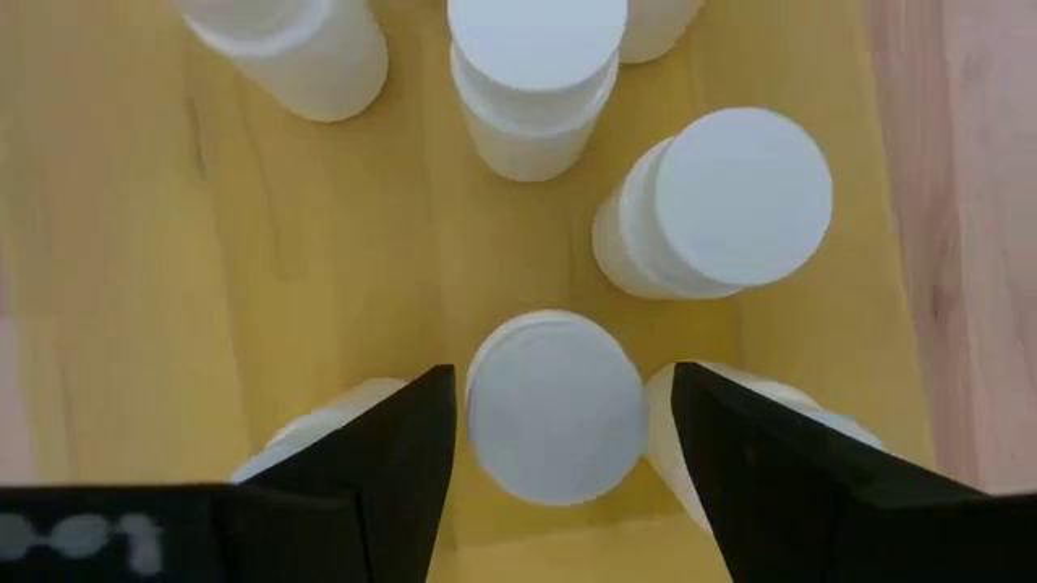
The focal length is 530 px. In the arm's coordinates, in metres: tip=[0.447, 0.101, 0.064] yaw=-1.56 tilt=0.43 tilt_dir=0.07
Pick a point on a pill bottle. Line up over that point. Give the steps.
Pill bottle: at (553, 404)
Spot straight below the gripper: (571, 388)
Error right in the image ≈ -0.004 m
Error up in the image ≈ -0.002 m
Image right, in the arm's axes = (cos(yaw), sin(yaw)) = (cos(-1.56), sin(-1.56)) = (0.011, -1.000)
Image up, in the arm's axes = (-sin(yaw), cos(yaw)) = (1.000, 0.011)
Move = error right × image right + error up × image up = -0.004 × (0.011, -1.000) + (-0.002) × (1.000, 0.011) = (-0.002, 0.004) m
Target = tip + move = (0.447, 0.101) + (-0.002, 0.004) = (0.445, 0.105) m
Length of the move = √((-0.002)² + 0.004²) = 0.004 m
Lined up already (within 0.02 m)? 0.004 < 0.02, so yes
